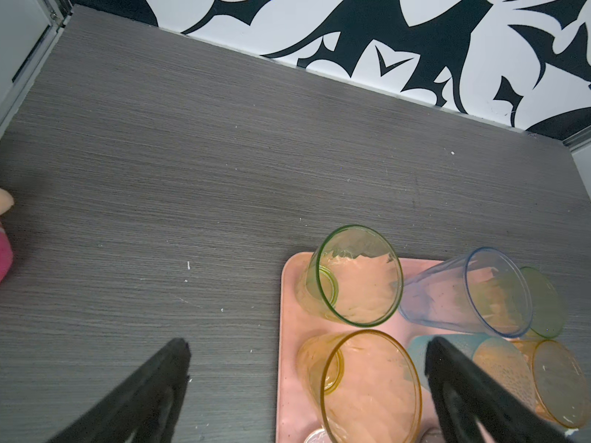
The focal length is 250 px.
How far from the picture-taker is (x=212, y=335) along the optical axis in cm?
30.2

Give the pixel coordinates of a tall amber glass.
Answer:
(364, 383)

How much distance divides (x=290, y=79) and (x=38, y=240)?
0.436 m

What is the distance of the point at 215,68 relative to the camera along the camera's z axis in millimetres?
439

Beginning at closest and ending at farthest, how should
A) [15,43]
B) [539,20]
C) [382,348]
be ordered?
1. [382,348]
2. [15,43]
3. [539,20]

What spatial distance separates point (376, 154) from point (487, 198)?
0.255m

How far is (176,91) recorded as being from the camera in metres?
0.404

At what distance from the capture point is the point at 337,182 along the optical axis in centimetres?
41.7

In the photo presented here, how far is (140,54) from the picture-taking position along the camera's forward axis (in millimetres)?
413

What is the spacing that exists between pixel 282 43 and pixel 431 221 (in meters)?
0.432

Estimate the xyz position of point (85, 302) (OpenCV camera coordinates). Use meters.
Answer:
(-0.233, 0.083, 0.286)

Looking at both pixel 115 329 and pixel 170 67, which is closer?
pixel 115 329

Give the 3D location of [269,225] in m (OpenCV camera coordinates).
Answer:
(-0.036, 0.005, 0.364)

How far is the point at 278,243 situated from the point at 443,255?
0.286 metres

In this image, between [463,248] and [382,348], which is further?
[463,248]

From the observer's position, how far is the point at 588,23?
0.420 metres

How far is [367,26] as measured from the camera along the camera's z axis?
0.450 meters

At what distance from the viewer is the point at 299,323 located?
324 millimetres
